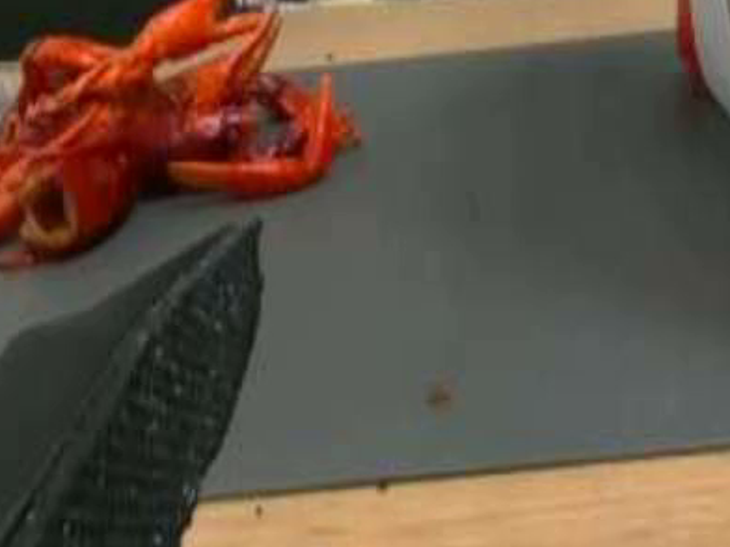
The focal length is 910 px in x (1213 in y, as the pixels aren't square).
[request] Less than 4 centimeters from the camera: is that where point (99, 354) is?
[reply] Nope
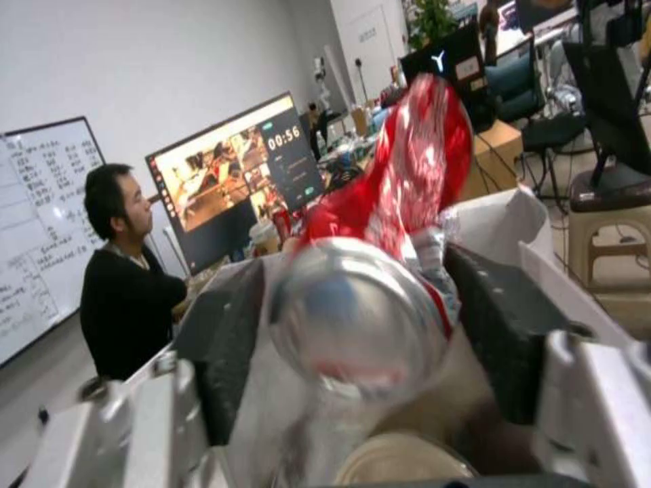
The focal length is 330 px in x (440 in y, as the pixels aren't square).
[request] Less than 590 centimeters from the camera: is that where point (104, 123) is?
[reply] Yep
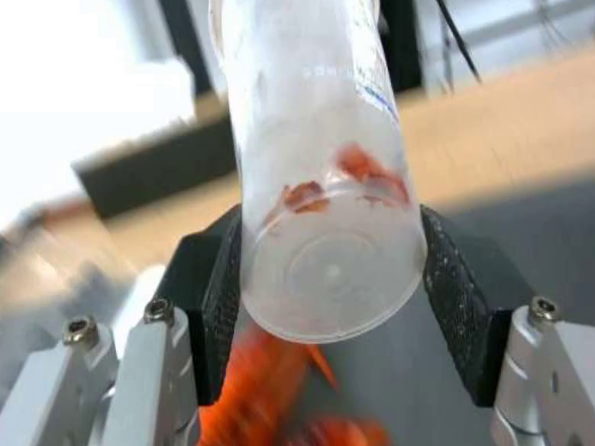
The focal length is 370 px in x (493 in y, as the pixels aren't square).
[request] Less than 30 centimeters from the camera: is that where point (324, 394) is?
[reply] Yep
